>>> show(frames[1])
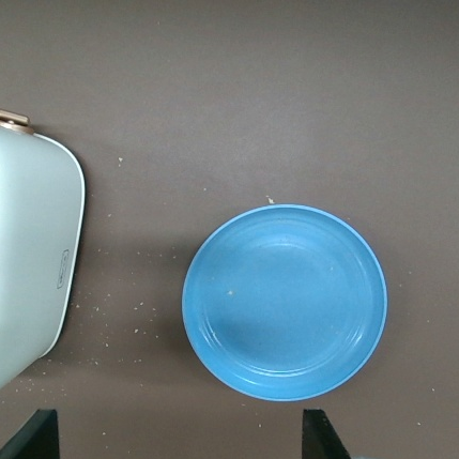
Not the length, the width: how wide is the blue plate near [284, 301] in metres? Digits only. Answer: 0.200
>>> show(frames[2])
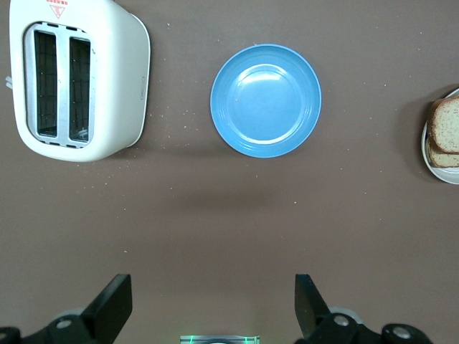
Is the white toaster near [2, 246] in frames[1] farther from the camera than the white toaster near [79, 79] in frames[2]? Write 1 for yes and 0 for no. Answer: 0
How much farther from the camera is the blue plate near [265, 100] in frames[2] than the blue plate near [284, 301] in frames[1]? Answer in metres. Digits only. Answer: 0.089
